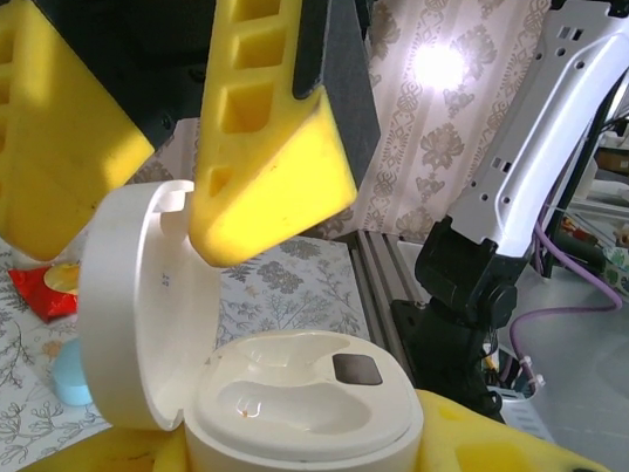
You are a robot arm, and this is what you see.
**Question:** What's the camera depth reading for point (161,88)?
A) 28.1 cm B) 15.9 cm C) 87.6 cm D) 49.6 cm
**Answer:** B

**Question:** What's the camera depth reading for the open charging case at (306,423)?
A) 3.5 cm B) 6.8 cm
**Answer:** B

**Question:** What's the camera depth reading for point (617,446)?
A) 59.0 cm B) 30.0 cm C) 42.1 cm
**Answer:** C

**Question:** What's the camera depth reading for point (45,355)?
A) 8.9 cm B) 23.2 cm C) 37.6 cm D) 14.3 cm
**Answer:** C

